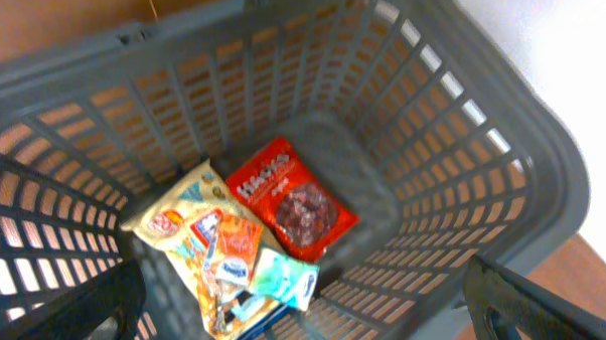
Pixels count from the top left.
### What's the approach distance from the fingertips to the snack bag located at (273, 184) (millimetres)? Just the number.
312

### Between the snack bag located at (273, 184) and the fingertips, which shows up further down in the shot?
the fingertips

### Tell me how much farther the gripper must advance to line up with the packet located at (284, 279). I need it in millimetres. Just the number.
205

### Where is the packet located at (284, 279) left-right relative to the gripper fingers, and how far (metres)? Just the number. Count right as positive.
-0.026

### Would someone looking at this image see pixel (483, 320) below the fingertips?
yes

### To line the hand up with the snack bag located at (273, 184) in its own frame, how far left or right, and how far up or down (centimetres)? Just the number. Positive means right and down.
[-4.6, 15.3]

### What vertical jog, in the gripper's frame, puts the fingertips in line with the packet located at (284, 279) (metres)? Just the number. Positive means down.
0.216

